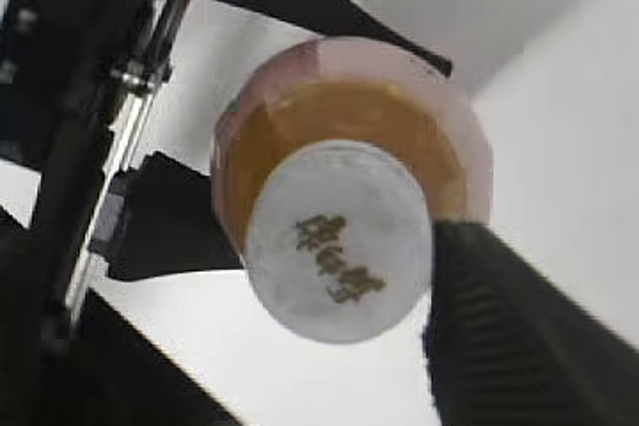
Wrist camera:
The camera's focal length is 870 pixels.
To grasp the cap at (341, 242), the jaws have to slide right.
Moving straight along its axis, the tool tip reaches the level of the cap at (341, 242) after 1.0 cm.
